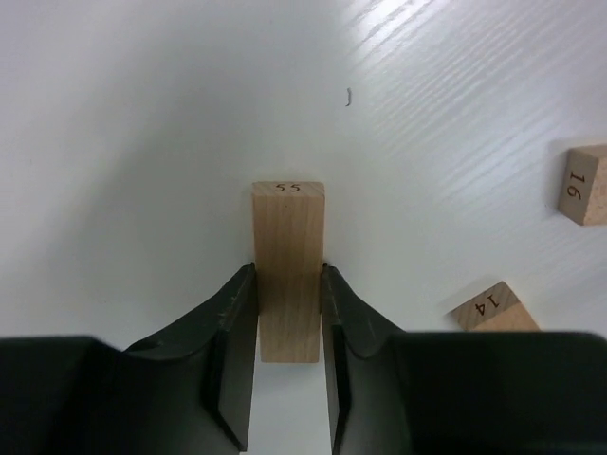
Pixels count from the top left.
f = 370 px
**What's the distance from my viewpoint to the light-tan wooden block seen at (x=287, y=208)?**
123 millimetres

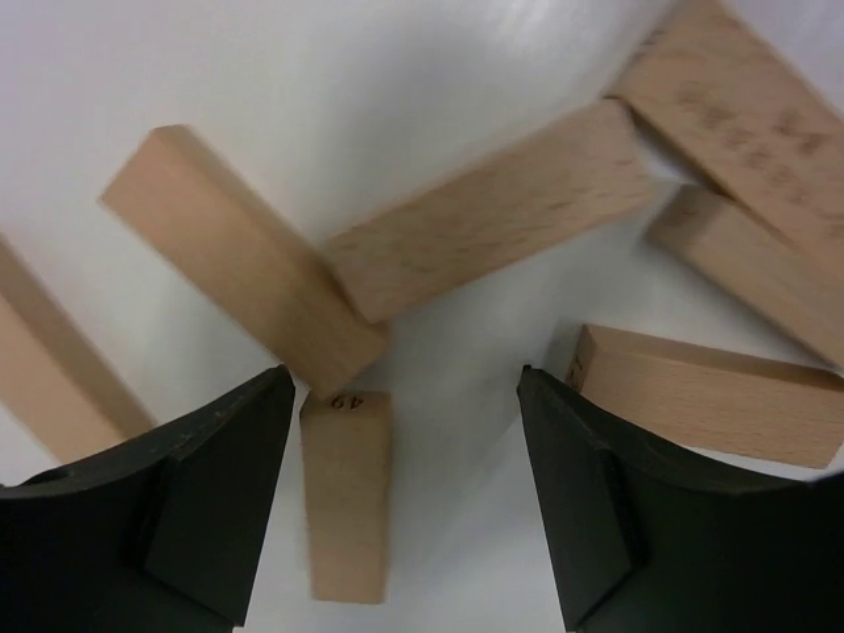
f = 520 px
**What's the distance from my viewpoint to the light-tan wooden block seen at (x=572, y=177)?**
115 millimetres

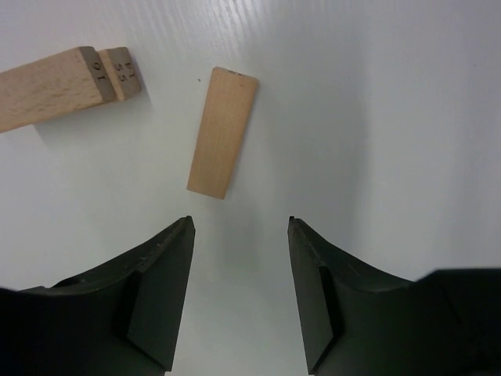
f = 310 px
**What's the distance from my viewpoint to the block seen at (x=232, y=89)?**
167 millimetres

